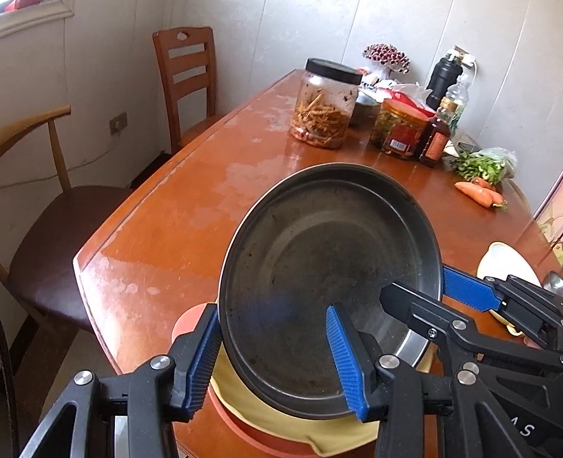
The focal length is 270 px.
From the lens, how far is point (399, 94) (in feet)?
2.108

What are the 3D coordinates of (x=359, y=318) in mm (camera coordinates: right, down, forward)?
(46, 52, 149)

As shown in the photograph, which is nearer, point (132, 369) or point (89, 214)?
point (132, 369)

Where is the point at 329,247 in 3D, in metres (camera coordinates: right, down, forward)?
(0.027, 0.010, 0.150)

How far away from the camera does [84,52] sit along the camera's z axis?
599 millimetres

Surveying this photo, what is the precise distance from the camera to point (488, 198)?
0.423 metres

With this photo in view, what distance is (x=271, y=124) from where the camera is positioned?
46.7 centimetres

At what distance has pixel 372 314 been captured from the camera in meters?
0.151

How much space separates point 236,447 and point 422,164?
56.3 centimetres

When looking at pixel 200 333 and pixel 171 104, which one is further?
pixel 171 104

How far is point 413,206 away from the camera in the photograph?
14.9cm

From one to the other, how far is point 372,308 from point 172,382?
0.402ft

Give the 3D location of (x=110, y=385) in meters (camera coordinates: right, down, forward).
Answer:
(-0.054, 0.049, 0.062)

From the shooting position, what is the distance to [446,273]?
14.9 centimetres

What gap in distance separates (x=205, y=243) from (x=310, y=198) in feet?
0.427

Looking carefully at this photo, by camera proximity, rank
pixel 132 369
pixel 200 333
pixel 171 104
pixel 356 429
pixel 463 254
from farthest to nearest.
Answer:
pixel 171 104
pixel 463 254
pixel 132 369
pixel 356 429
pixel 200 333

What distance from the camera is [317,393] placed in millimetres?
118

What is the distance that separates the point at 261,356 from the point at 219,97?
4.524 ft

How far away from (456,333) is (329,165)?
0.323 feet

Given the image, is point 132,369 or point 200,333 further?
point 132,369

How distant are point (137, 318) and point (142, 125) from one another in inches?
50.67

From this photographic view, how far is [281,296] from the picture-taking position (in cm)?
13.6

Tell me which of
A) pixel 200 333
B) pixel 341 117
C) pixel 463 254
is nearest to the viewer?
pixel 200 333
